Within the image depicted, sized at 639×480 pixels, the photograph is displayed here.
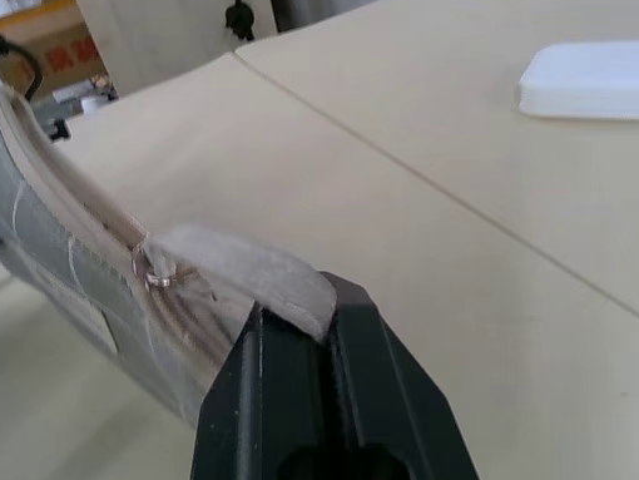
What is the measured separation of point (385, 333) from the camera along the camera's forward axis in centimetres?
7.1

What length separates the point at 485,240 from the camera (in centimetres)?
28.6

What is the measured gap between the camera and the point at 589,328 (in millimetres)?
231

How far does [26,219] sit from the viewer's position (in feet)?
0.41

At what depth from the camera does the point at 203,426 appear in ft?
0.20

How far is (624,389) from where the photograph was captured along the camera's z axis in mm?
209

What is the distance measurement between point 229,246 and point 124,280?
34mm

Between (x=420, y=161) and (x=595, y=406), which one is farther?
(x=420, y=161)

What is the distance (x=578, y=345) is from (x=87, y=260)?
8.18 inches

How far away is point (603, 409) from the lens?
0.20m

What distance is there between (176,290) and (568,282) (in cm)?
21.8

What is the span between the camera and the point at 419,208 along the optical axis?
32.1 cm

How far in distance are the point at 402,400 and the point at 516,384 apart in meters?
0.17

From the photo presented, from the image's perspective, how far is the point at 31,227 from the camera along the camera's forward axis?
0.12 meters

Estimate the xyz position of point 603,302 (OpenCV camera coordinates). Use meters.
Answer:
(0.133, 0.029, 0.240)

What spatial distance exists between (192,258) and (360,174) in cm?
29.3

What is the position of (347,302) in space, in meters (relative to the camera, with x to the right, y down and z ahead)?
(0.004, 0.010, 0.076)

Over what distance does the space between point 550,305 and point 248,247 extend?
205 millimetres

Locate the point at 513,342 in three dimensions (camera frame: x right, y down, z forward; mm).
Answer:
(88, 47, 231)

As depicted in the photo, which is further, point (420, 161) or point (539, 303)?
point (420, 161)
